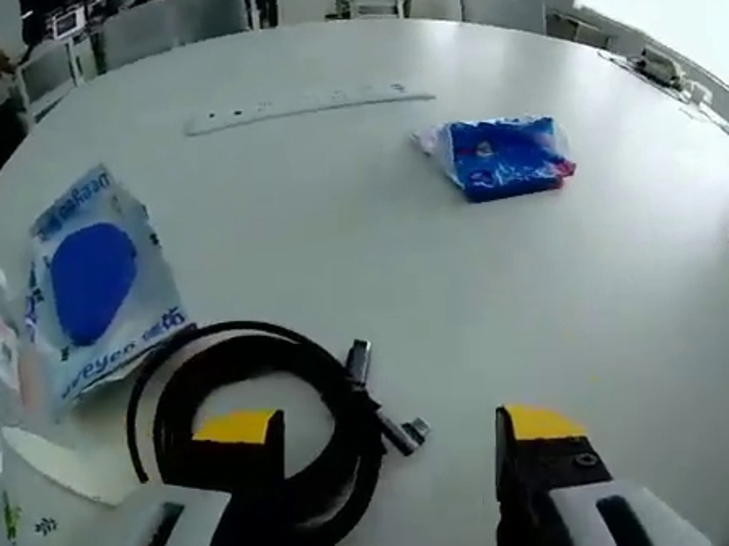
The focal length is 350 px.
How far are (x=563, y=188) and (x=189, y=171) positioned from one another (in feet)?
1.090

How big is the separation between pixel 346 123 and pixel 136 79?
0.545m

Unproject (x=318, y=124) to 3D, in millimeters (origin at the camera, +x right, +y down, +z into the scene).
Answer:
(-47, -146, 317)

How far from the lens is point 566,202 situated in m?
0.249

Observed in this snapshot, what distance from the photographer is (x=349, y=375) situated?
148 mm

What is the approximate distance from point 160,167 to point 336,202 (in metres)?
0.187

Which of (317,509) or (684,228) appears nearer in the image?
(317,509)

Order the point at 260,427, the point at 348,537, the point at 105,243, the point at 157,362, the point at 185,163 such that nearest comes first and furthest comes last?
1. the point at 260,427
2. the point at 348,537
3. the point at 157,362
4. the point at 105,243
5. the point at 185,163

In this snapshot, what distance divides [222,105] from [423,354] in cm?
37.3

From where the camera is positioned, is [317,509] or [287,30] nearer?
[317,509]

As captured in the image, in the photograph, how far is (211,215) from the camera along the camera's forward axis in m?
0.232

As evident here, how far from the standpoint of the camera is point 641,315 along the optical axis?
17.7 centimetres

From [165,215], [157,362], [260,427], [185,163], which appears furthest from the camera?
[185,163]

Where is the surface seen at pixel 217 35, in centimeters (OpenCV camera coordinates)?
(-42.3, -64.8, 72.3)

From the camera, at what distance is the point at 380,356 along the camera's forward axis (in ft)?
0.547

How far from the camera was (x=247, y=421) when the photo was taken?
0.308ft

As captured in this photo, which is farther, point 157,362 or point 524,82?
point 524,82

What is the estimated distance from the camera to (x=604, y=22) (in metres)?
1.438

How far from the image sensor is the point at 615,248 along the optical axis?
0.217 metres

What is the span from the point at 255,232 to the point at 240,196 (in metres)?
0.045

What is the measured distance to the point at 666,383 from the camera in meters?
0.144

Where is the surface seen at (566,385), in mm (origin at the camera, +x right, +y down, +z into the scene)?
(105, 61, 152)

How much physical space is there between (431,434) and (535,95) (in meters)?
0.488
